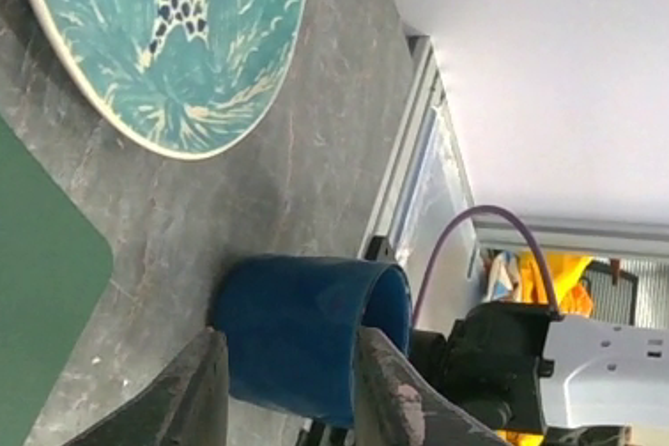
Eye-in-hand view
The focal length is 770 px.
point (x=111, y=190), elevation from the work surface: 0 centimetres
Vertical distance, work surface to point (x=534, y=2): 10 centimetres
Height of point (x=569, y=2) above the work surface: 13 centimetres
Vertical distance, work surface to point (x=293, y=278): 4 centimetres
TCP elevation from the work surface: 15 centimetres
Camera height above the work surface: 22 centimetres
